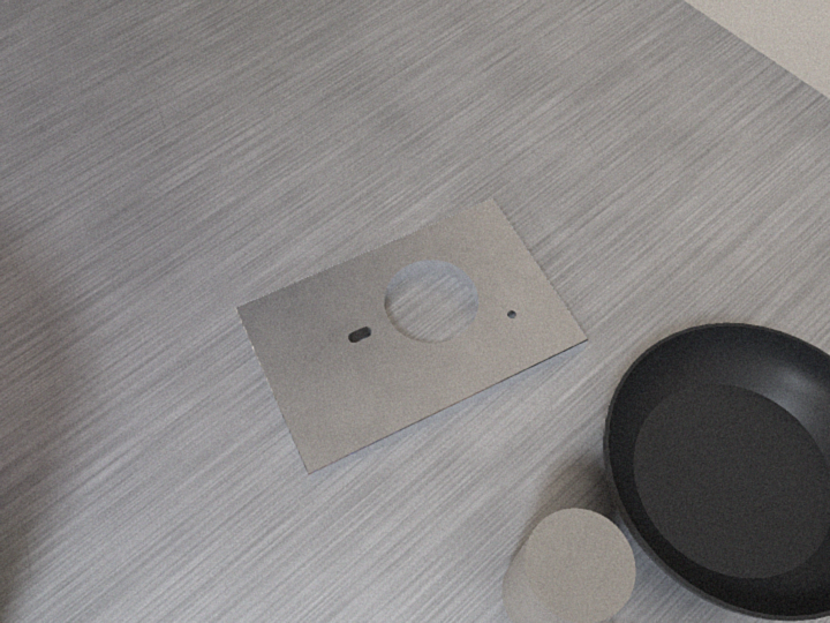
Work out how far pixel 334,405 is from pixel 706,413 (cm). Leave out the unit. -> 15.9
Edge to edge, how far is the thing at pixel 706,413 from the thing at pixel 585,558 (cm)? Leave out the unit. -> 1.7
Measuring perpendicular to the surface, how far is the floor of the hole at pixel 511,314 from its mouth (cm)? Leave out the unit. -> 0.6
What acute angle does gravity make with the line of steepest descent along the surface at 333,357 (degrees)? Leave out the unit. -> 90
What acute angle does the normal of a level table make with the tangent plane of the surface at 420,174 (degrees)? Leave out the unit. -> 90
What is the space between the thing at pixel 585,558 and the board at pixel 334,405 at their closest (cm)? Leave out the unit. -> 6.5
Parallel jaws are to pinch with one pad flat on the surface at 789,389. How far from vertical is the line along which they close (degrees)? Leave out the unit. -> 43
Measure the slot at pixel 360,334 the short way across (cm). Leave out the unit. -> 0.5
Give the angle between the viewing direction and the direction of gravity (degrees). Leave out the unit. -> 27
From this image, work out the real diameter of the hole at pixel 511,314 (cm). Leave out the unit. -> 0.4
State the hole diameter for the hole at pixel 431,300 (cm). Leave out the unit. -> 4.3
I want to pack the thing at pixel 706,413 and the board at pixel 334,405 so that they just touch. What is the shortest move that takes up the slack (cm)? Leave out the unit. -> 2.8
